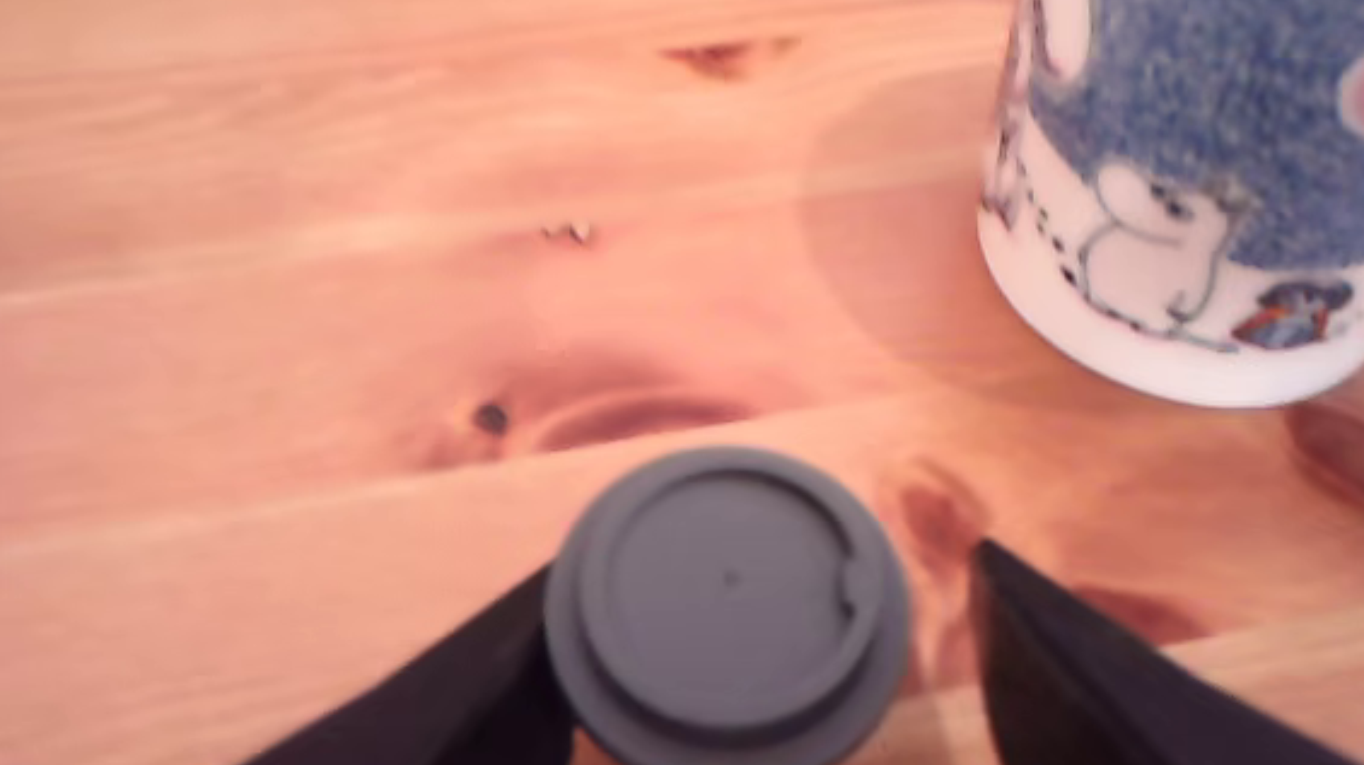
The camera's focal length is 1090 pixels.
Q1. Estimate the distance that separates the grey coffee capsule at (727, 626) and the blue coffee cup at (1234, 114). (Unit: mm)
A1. 84 millimetres.

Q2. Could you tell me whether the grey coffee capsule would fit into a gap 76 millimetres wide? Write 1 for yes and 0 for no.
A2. 1

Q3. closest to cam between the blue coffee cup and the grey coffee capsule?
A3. The grey coffee capsule.

